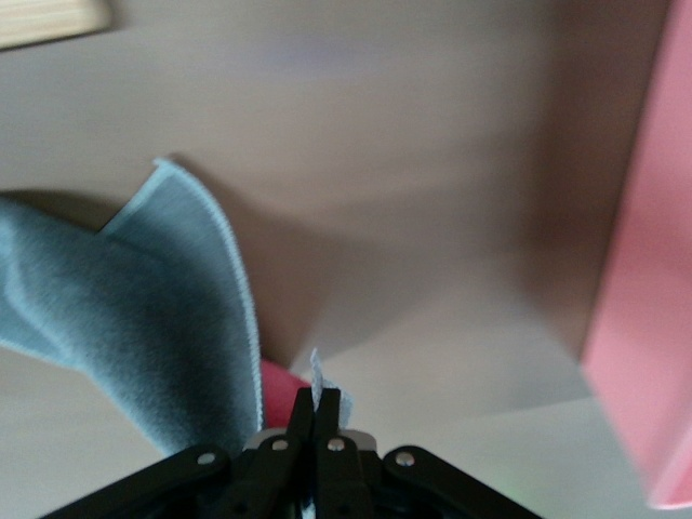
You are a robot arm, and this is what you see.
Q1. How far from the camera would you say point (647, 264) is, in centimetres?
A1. 23.2 centimetres

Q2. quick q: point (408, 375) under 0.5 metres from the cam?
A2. Yes

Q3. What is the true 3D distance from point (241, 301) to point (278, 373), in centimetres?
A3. 6.2 centimetres

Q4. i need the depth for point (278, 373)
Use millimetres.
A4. 280 millimetres

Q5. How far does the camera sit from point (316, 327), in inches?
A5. 11.0 inches

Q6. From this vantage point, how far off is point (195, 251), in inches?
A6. 9.3 inches

